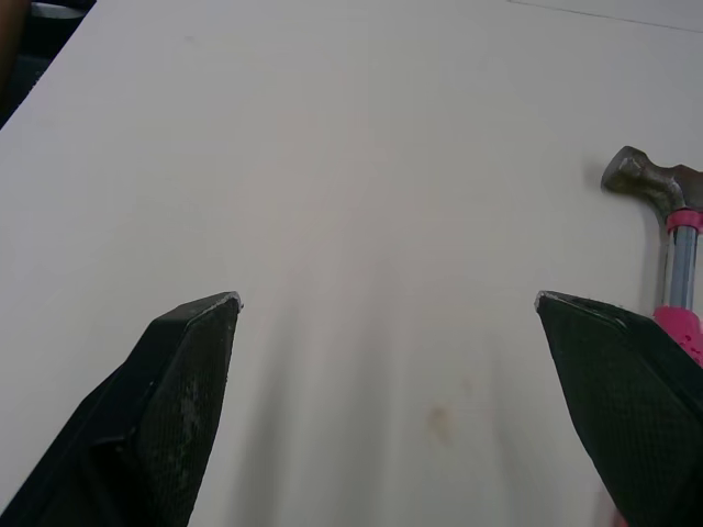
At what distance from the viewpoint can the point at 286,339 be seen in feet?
0.529

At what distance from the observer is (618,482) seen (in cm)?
7.3

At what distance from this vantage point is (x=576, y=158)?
0.724 feet

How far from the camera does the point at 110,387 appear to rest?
0.200ft

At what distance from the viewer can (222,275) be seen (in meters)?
0.173

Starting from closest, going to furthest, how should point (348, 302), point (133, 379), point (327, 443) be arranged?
point (133, 379)
point (327, 443)
point (348, 302)

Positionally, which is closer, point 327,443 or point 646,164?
point 327,443

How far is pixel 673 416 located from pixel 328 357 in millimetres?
113

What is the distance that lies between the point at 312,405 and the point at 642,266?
15.5 cm

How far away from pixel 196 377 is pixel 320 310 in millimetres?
95

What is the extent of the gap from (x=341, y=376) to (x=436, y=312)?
45 mm

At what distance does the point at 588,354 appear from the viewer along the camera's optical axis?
0.271 feet

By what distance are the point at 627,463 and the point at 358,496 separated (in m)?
0.088

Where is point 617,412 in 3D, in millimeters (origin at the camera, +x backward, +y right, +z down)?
(-73, 45, 25)

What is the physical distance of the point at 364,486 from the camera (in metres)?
0.138

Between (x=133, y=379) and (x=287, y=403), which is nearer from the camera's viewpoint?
(x=133, y=379)

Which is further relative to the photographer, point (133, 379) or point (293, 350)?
point (293, 350)

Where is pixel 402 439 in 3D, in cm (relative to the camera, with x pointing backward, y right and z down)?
(-14.6, 1.7, 5.8)

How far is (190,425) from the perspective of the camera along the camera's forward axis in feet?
0.233

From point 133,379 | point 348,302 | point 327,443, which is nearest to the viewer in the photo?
point 133,379

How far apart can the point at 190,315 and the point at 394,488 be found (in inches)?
3.78

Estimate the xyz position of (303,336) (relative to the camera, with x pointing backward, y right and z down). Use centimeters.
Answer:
(-16.2, -1.8, 2.6)

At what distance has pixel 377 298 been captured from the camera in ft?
0.565
